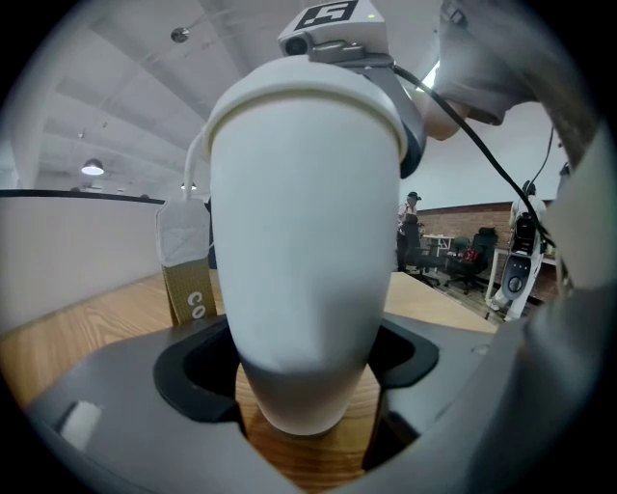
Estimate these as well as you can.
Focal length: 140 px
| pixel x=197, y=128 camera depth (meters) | 2.96 |
